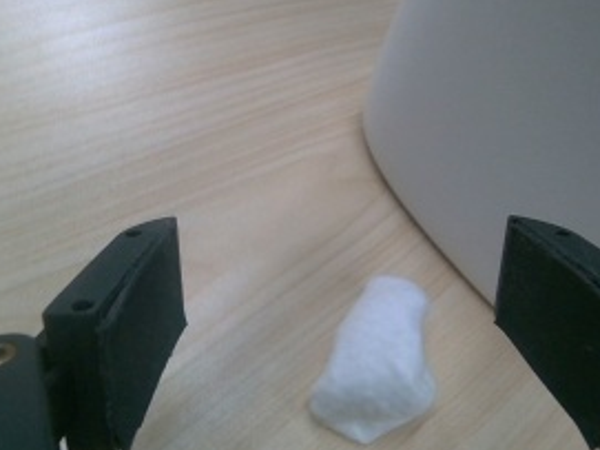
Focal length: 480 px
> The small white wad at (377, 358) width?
2.9 cm
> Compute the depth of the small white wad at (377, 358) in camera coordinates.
12.8 cm
